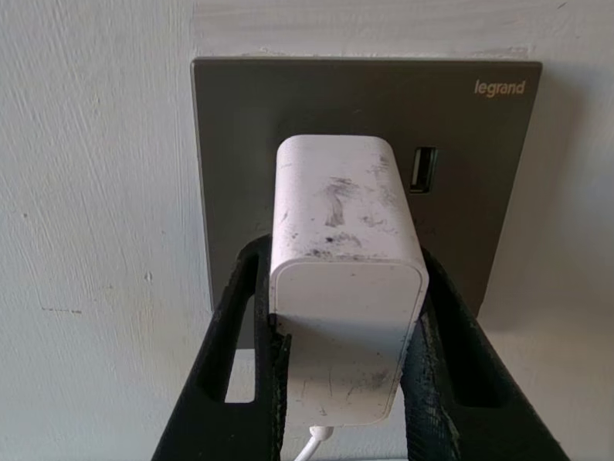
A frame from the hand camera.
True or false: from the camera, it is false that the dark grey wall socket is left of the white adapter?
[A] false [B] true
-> B
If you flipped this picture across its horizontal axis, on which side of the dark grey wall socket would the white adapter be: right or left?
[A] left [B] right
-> A
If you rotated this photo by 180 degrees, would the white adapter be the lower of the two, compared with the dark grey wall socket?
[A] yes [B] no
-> B
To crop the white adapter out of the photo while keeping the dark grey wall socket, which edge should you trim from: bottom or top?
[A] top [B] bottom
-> B
